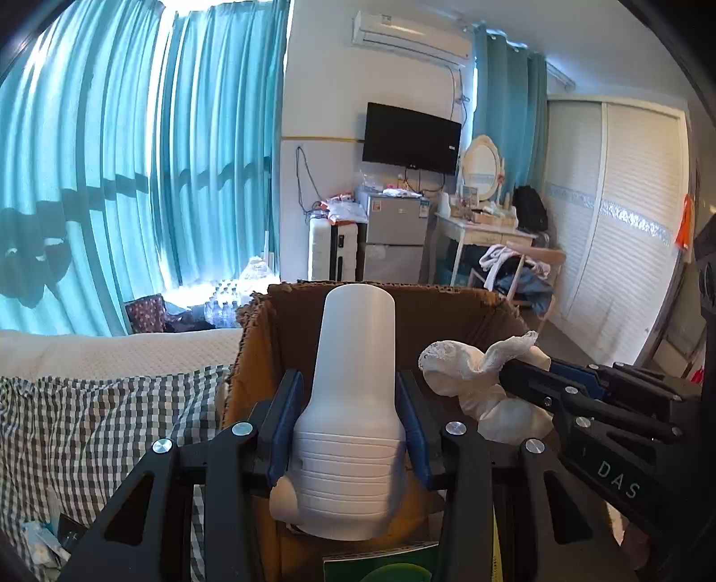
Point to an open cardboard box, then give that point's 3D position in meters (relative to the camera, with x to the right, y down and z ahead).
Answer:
(251,358), at (-0.062, 0.034, 0.171)

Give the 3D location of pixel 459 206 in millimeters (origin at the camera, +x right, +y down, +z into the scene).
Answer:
(801, -717, 1754)

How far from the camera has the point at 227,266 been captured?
196.4cm

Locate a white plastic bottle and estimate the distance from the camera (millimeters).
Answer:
(351, 403), 90 millimeters

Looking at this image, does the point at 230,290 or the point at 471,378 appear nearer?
the point at 471,378

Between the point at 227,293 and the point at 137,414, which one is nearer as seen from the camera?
the point at 137,414

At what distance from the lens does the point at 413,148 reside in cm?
163.6

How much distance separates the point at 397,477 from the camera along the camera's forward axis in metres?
0.080

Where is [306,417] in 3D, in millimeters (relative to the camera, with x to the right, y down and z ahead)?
(-14, 37, 88)

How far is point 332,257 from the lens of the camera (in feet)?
5.190

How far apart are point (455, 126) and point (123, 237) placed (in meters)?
2.336

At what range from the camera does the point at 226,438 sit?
0.230ft

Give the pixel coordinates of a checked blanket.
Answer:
[90,425]

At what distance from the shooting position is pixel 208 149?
1.508 metres

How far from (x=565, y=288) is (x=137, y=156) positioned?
3.330 metres

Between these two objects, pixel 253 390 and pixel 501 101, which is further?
pixel 501 101

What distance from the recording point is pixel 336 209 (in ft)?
4.974

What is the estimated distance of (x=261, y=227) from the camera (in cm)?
187.1

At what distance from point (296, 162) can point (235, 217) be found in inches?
22.89

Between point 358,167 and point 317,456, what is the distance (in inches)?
74.84
